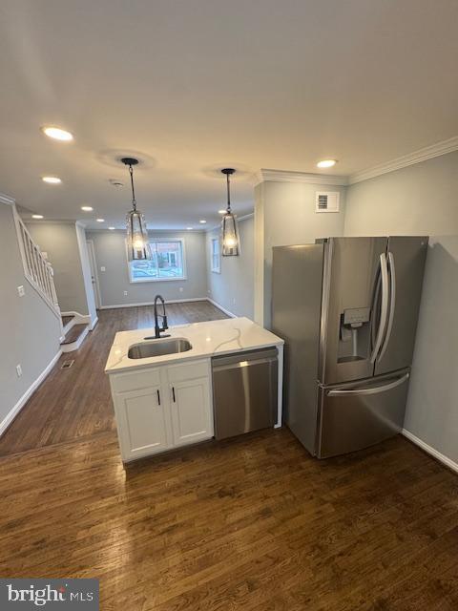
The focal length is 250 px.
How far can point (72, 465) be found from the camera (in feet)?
6.78

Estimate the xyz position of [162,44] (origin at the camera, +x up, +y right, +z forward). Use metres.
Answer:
(0.91, -0.23, 0.87)

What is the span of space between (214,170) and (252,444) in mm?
2465

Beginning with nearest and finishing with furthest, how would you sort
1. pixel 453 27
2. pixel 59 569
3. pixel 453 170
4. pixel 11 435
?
1. pixel 453 27
2. pixel 59 569
3. pixel 453 170
4. pixel 11 435

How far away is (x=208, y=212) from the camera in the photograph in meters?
4.59

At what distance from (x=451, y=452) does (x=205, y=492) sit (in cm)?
191

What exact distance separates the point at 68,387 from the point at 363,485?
345cm

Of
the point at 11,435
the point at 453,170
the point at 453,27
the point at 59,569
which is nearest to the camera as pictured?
the point at 453,27

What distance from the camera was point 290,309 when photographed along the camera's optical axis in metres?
2.20

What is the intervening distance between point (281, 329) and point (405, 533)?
1.56m

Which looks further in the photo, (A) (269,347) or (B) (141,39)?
(A) (269,347)

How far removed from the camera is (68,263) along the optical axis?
5336mm

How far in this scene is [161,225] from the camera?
21.7 feet

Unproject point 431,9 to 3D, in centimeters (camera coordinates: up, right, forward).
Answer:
(89, 61, 75)

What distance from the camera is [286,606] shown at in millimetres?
1215

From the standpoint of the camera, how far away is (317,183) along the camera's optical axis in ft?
8.29

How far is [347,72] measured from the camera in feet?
3.37

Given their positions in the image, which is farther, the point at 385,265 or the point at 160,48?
the point at 385,265

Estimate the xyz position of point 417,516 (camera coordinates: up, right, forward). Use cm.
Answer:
(-135, 121, 161)

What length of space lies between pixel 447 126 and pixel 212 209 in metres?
3.25

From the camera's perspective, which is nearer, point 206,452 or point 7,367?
point 206,452

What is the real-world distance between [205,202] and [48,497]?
360cm

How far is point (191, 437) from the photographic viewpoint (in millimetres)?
2170
